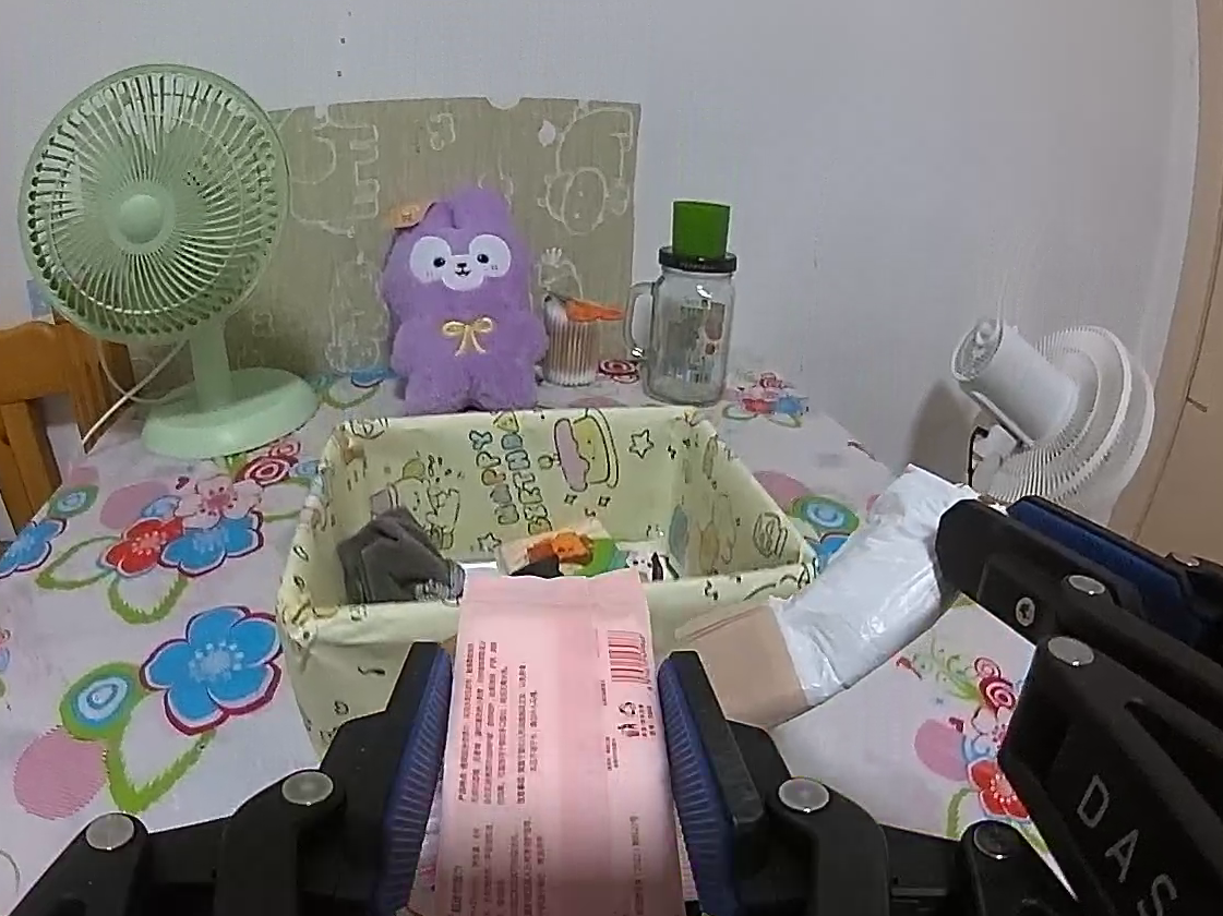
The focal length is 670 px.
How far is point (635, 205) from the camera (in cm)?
65.7
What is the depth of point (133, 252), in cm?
38.3
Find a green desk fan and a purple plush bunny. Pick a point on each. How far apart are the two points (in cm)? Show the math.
Green desk fan: pixel (157, 183), depth ~ 36.8 cm
Purple plush bunny: pixel (466, 330), depth ~ 56.1 cm
Difference in the image plane ~ 21.1 cm
Depth difference = 56.1 - 36.8 = 19.3 cm
Total distance = sqrt(difference in the image plane**2 + depth difference**2) = sqrt(21.1**2 + 19.3**2) = 28.6 cm
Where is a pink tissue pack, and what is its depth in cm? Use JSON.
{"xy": [556, 892], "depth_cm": 8.9}
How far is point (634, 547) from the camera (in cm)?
38.2
